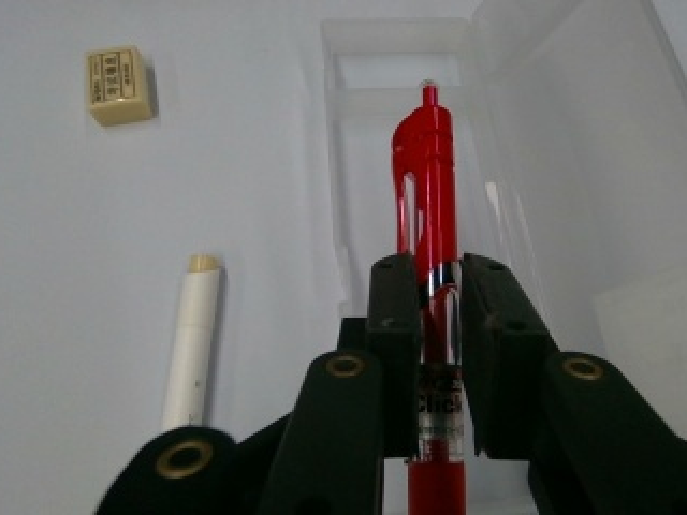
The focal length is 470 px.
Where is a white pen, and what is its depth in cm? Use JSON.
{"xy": [187, 387], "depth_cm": 16.1}
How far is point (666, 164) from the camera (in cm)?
13.4
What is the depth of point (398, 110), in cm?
22.5
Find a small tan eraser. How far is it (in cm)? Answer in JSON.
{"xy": [117, 78], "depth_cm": 20.4}
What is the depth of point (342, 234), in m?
0.198
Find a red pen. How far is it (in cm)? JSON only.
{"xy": [424, 134], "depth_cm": 10.2}
